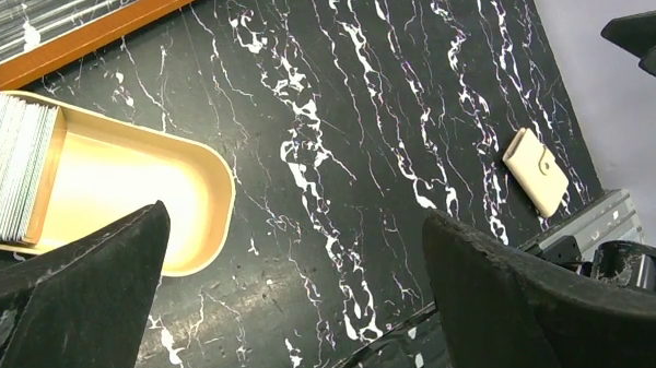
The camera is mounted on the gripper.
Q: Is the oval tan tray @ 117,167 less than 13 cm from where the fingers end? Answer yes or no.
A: No.
